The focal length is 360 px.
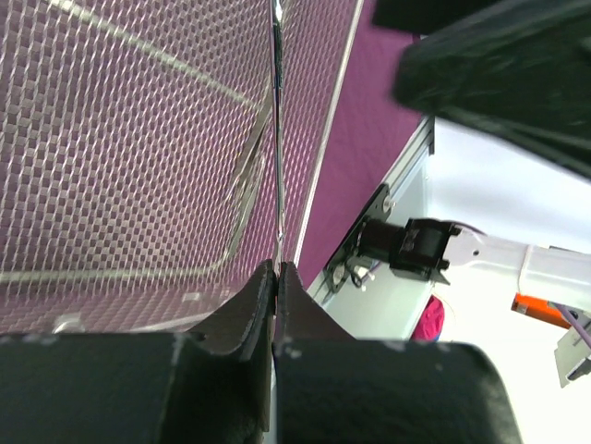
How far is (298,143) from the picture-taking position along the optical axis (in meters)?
0.326

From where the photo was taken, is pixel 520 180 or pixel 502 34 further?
pixel 520 180

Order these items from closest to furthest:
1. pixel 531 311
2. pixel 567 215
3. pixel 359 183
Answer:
pixel 359 183
pixel 567 215
pixel 531 311

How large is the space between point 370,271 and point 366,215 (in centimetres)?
12.4

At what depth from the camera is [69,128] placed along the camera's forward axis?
21.2 centimetres

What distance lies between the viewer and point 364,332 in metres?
0.692

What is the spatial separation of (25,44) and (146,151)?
0.286 feet

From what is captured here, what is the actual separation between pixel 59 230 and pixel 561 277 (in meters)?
0.453

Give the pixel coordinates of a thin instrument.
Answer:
(277, 139)

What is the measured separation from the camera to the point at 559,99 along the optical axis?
0.079 meters

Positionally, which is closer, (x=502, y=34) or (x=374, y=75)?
(x=502, y=34)

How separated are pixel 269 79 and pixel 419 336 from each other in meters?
1.301

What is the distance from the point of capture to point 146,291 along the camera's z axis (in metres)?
0.282

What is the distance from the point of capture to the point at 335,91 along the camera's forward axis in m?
0.308

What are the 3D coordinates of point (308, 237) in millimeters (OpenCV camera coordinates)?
(19, 14, 452)

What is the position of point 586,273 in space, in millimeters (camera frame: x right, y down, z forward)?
(298, 48, 365)

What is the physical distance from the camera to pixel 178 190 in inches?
11.09

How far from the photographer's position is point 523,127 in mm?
85
